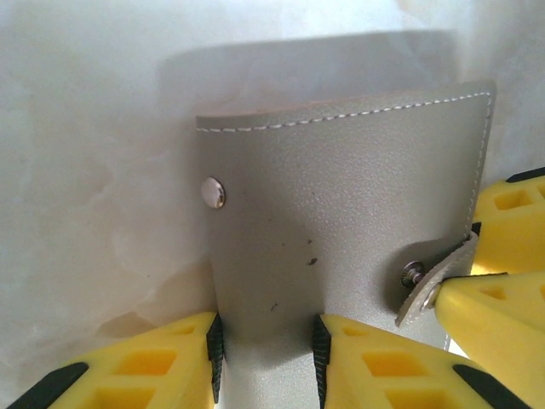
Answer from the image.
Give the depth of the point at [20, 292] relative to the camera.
7.2 centimeters
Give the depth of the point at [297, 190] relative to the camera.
7.4 centimeters
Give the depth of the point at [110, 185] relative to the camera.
7.2 centimeters
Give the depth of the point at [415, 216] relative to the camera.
9.0 centimeters
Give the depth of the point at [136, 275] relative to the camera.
8.2 centimeters
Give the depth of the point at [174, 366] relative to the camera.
6.3 centimeters
